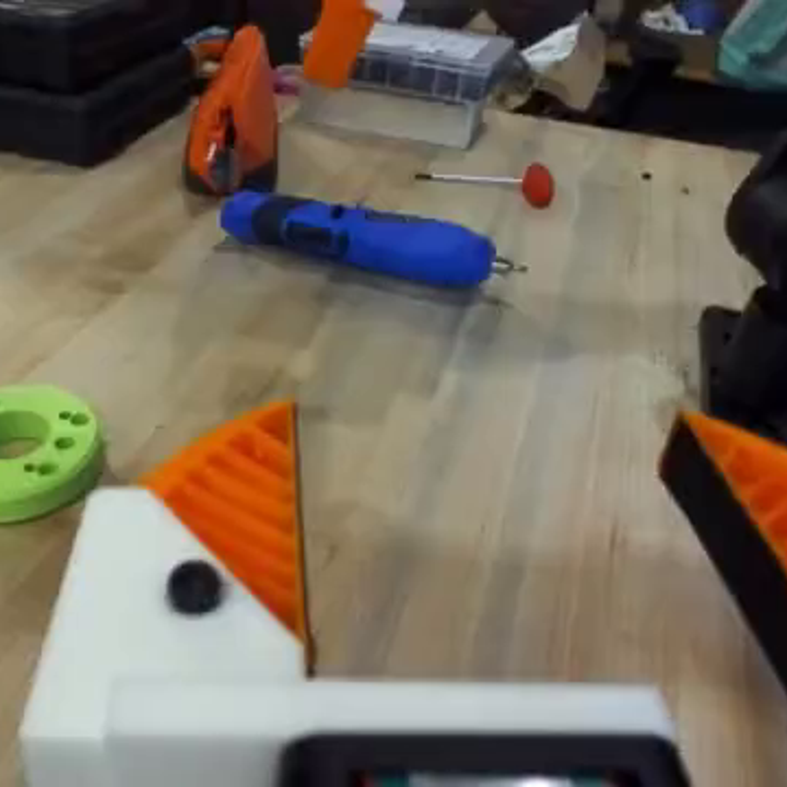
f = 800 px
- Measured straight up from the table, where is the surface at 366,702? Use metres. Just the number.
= 0.211
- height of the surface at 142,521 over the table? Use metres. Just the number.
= 0.197
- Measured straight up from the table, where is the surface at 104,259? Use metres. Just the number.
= 0.000
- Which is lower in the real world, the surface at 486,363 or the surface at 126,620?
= surface at 486,363
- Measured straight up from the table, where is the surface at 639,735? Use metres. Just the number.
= 0.212
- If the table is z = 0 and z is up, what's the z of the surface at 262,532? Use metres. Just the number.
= 0.192
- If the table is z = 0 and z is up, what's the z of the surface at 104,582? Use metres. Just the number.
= 0.198
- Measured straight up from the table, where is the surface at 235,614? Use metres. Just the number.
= 0.199
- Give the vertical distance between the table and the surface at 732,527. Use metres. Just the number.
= 0.184
